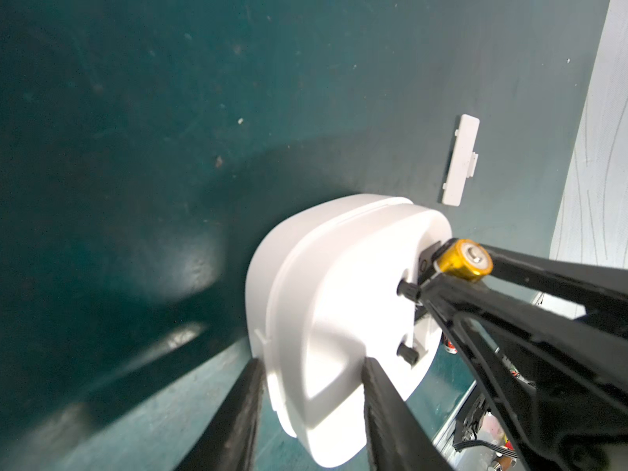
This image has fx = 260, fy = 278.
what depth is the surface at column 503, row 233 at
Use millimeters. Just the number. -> 299
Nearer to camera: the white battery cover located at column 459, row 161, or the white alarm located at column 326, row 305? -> white alarm
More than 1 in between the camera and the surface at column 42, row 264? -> Yes
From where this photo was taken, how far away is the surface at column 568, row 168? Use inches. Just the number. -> 18.8
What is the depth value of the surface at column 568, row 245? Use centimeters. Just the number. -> 52.9
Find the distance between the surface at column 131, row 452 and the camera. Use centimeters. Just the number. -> 8.7
